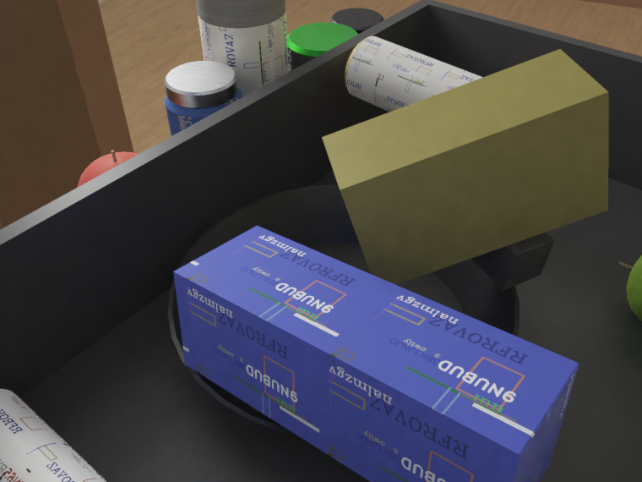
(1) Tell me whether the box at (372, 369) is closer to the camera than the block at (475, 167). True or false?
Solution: true
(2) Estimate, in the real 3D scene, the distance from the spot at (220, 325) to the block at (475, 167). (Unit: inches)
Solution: 6.7 inches
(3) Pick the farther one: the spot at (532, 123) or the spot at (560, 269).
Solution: the spot at (560, 269)
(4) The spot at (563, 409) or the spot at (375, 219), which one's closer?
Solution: the spot at (563, 409)
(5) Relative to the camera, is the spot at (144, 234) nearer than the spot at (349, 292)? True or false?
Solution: false
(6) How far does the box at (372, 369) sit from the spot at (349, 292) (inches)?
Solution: 2.4 inches
